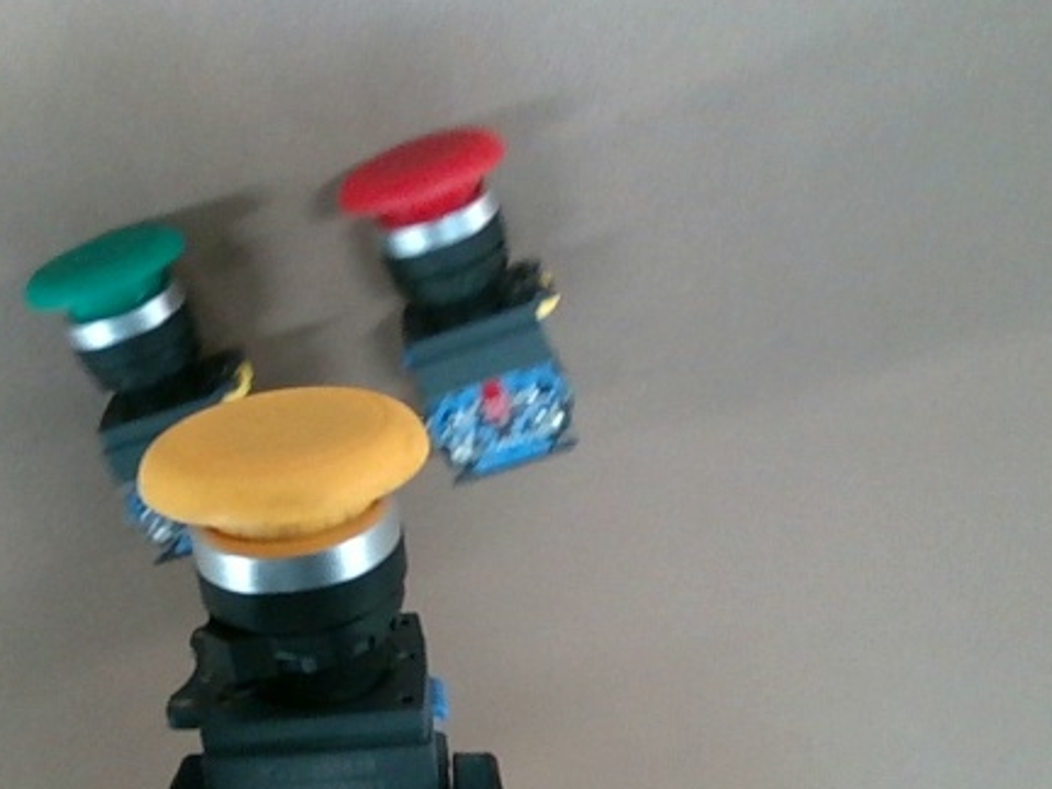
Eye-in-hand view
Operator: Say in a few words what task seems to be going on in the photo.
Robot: picking up push buttons
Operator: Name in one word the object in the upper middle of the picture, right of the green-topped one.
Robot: button
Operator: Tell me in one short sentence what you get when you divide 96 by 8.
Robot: Dividing 96 by 8 gives 12.
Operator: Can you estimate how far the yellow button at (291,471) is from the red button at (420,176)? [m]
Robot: 0.10 m
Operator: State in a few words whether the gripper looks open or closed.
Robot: closed on an object
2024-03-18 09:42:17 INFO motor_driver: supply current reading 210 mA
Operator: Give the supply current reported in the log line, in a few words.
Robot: 210 mA
